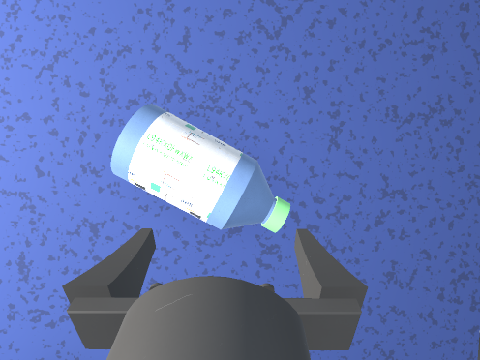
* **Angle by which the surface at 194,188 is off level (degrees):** 18°
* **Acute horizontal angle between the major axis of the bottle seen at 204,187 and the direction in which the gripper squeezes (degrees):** 28°
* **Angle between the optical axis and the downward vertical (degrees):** 3°
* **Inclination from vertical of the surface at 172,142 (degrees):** 69°
